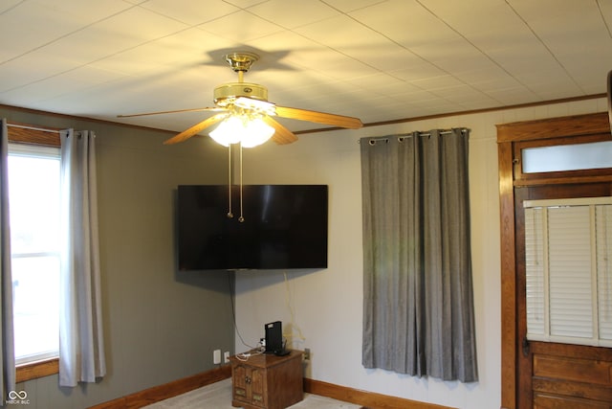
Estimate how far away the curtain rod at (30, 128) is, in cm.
385.5
